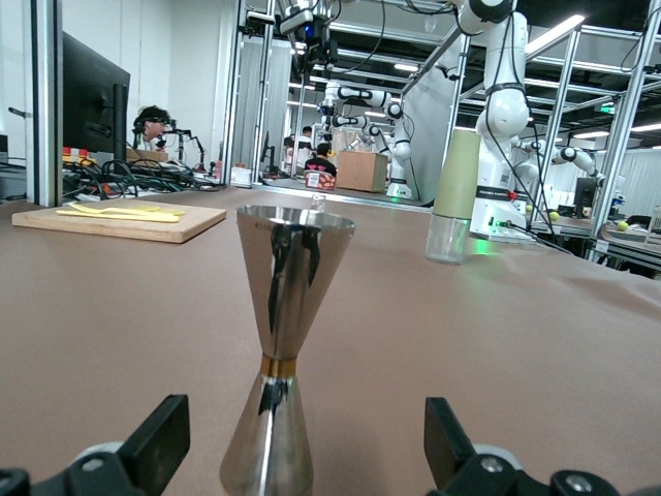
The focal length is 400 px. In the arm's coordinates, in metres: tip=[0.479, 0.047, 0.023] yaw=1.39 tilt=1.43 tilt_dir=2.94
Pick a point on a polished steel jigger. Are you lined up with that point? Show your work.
Polished steel jigger: pixel (294, 247)
Spot straight below the gripper: (308, 403)
Offset right in the picture ≈ -0.011 m
Offset up in the picture ≈ -0.009 m (as if seen from straight overhead; perspective puts the point's pixel above the landing spot)
Picture right, in the arm's axes = (cos(yaw), sin(yaw)) = (cos(1.39), sin(1.39)) = (0.180, 0.984)
Picture up, in the arm's axes = (-sin(yaw), cos(yaw)) = (-0.984, 0.180)
Move = offset right × picture right + offset up × picture up = -0.011 × (0.180, 0.984) + (-0.009) × (-0.984, 0.180) = (0.007, -0.012) m
Target = tip + move = (0.479, 0.047) + (0.007, -0.012) = (0.486, 0.035) m
Distance to move = √(0.007² + (-0.012)²) = 0.014 m
Lined up (within 0.02 m)? 0.014 < 0.02, so yes
